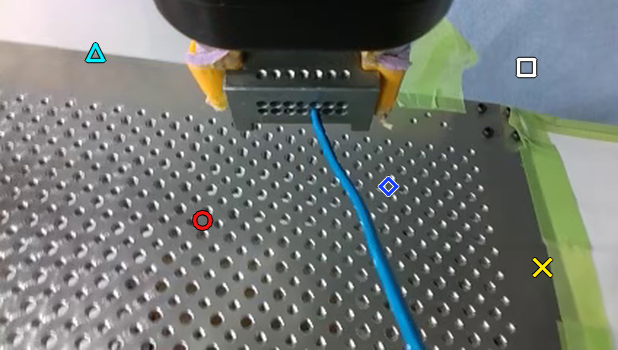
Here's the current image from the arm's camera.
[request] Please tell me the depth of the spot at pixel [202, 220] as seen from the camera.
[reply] Estimated at 328 millimeters.
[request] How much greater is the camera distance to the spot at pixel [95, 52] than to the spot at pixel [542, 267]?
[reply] About 53 millimeters further away.
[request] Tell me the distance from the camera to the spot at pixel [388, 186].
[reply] Its depth is about 370 millimeters.
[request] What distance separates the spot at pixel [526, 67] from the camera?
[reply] That's 574 millimeters.
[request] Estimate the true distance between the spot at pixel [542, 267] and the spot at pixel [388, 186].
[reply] Just about 136 millimeters.
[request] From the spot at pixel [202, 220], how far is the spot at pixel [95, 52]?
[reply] Roughly 200 millimeters in a straight line.
